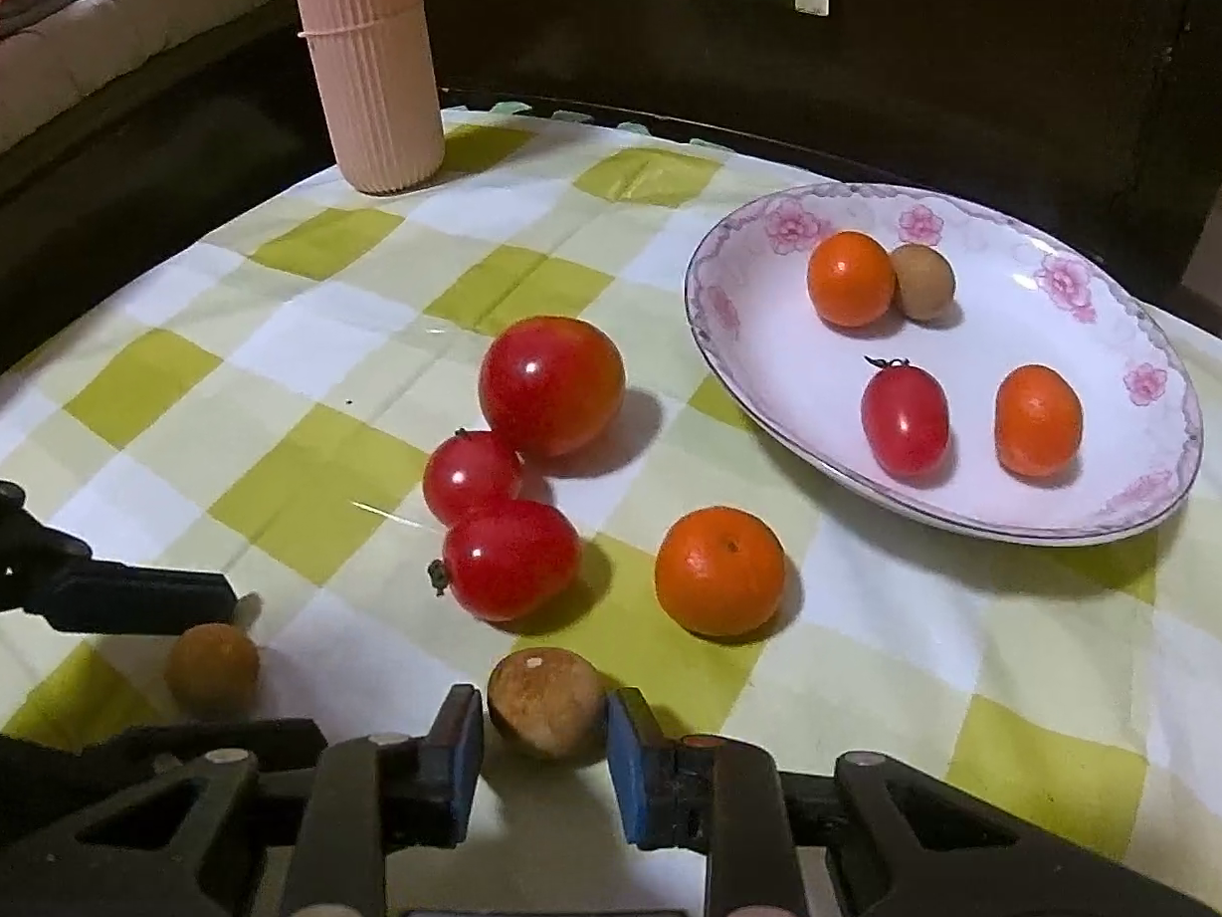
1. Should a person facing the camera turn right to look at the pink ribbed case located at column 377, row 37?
yes
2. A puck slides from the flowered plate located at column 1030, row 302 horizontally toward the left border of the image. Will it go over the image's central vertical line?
yes
